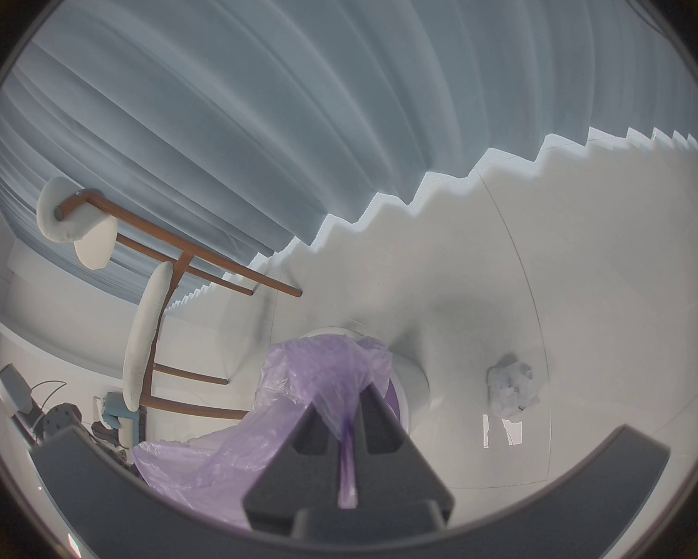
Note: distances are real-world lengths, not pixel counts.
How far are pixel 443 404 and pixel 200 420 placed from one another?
123.2 centimetres

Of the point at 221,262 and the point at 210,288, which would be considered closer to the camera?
the point at 221,262

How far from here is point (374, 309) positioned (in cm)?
52.4

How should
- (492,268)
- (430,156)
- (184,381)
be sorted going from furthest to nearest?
1. (184,381)
2. (430,156)
3. (492,268)

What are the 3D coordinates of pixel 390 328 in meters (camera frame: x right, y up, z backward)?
(0.103, -0.120, -0.482)

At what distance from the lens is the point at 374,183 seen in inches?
23.42

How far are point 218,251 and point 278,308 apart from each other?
0.431 meters

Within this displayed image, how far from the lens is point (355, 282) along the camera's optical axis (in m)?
0.594

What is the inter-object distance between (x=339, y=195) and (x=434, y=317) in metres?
0.423

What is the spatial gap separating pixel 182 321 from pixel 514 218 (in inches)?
87.54

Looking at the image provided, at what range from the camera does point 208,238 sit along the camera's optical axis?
2.499 feet

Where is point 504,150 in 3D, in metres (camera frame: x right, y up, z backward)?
(0.441, 0.363, -0.407)

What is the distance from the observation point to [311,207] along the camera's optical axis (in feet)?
2.267

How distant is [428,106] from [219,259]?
0.634 metres

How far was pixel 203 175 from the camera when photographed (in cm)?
50.0

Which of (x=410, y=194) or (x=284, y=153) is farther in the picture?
(x=410, y=194)

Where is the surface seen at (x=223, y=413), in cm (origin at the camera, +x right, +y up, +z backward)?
(-33.8, -36.1, -41.9)

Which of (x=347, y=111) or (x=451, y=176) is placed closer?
(x=347, y=111)

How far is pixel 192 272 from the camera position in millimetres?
684

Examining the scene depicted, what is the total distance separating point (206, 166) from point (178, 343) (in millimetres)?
1682

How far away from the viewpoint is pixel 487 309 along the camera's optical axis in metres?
0.371

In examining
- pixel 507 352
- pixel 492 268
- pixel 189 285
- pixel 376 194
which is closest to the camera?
pixel 507 352

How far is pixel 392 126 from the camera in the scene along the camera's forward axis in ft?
1.277
